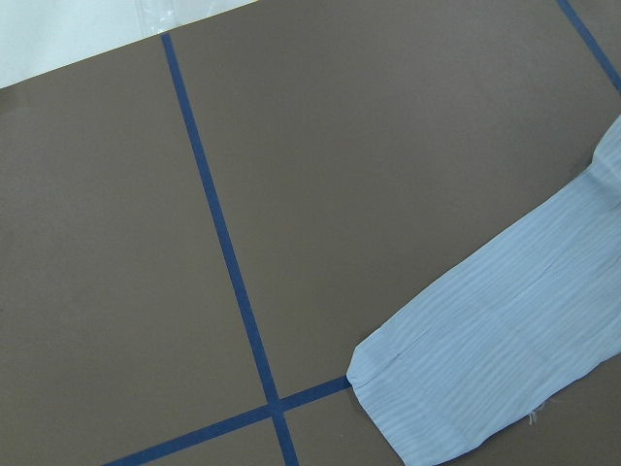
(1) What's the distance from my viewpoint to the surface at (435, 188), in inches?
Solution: 16.2 in
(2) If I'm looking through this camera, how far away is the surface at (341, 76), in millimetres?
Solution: 456 mm
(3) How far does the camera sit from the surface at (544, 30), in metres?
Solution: 0.454 m
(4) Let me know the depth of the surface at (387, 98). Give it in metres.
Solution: 0.444 m
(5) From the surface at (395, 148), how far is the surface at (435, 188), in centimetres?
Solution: 5.4 cm
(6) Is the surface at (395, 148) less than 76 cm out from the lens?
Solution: Yes
